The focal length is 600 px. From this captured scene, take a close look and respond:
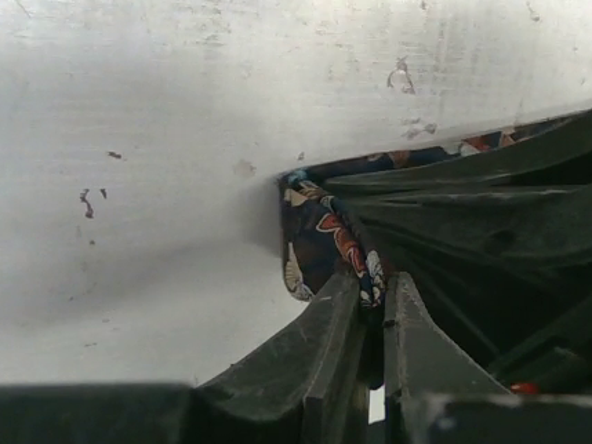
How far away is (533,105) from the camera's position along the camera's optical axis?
9.95 inches

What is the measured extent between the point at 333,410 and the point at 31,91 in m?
0.134

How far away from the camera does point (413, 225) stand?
16.6 cm

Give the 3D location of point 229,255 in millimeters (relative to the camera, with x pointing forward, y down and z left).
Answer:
(210, 11, 21)

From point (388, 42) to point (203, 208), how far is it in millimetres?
89

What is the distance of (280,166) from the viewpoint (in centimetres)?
20.9

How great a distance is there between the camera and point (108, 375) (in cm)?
20.3

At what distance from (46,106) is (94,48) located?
0.021 m

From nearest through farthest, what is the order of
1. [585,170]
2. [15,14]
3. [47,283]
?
[585,170] < [15,14] < [47,283]

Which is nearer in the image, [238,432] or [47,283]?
[238,432]

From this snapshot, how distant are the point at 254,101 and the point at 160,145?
33mm

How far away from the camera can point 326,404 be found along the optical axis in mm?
73

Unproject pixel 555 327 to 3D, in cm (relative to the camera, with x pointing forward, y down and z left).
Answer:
(14.0, 2.6, -6.4)

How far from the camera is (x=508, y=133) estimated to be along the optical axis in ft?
0.805

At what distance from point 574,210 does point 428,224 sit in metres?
0.044

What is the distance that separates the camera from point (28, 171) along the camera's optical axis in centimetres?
17.8

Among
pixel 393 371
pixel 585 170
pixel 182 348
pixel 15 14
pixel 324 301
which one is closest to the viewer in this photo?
pixel 393 371

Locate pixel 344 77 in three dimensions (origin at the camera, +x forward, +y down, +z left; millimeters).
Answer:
(210, -51, -18)

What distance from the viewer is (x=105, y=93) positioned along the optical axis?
18.0 cm

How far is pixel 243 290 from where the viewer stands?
215mm

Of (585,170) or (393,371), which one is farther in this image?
(585,170)

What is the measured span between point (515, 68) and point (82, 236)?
0.178 m
